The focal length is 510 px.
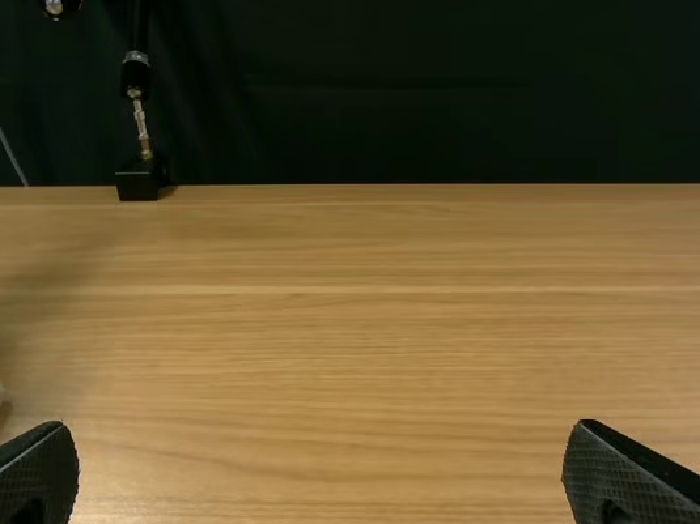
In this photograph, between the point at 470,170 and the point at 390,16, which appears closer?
the point at 390,16

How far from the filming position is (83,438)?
28.3 cm

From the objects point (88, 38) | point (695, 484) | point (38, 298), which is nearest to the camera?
point (695, 484)

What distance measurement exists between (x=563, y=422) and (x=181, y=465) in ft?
0.72

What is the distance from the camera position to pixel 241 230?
0.51m

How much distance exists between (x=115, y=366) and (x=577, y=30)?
63.9cm

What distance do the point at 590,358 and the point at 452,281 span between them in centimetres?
12.3

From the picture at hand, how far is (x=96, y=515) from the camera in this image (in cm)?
24.2

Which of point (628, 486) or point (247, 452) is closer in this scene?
point (628, 486)

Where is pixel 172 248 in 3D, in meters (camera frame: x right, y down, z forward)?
(-0.171, -0.013, 0.478)

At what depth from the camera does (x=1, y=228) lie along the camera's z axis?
51.5cm

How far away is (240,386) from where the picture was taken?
323mm

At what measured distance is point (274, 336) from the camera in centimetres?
36.7

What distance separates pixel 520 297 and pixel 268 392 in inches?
8.56

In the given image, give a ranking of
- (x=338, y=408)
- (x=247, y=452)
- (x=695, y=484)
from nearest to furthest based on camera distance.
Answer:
(x=695, y=484)
(x=247, y=452)
(x=338, y=408)

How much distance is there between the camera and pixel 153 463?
0.27 metres

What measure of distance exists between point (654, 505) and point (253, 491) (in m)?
0.22

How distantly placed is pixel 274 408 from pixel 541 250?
0.30 m

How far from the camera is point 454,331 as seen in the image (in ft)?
1.24

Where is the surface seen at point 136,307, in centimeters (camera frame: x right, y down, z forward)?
(-17.1, 3.7, 39.5)

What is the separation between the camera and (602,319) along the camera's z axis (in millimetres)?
393

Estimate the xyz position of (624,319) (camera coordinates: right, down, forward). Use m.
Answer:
(0.206, 0.043, 0.393)

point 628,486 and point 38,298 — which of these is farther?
point 38,298
